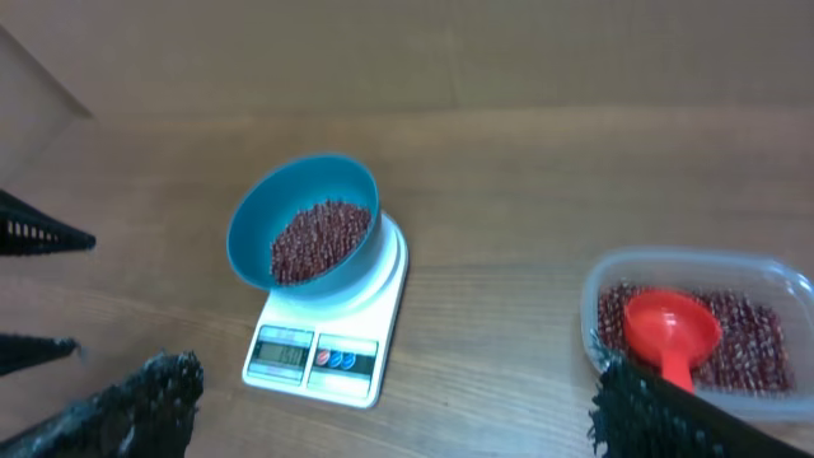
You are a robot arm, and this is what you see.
Q: What forward advance puts the fingertips level with the red scoop at (670, 325)? Measure in cm. Leave out the unit.
A: 20.6
Q: Want to know: the scale at (321, 341) or the bowl at (323, 177), nearer the gripper tips?
A: scale
